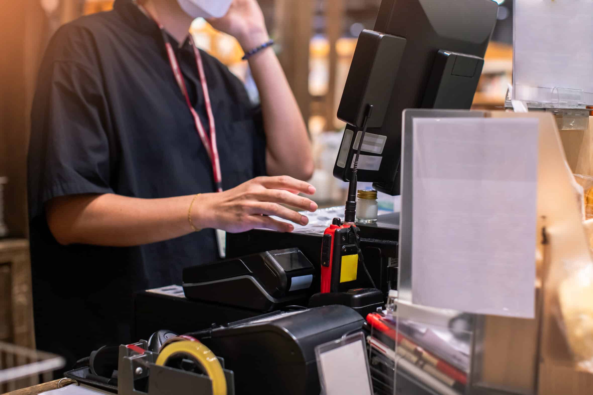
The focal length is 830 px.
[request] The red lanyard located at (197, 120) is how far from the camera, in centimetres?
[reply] roughly 146.3 centimetres
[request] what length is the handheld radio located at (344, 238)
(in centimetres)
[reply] roughly 22.2 centimetres
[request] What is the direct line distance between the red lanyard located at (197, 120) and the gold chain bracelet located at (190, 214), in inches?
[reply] roughly 13.2 inches
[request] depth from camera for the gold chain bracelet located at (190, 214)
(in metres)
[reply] roughly 1.170 metres
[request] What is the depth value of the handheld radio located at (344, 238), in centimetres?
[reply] roughly 96.4 centimetres
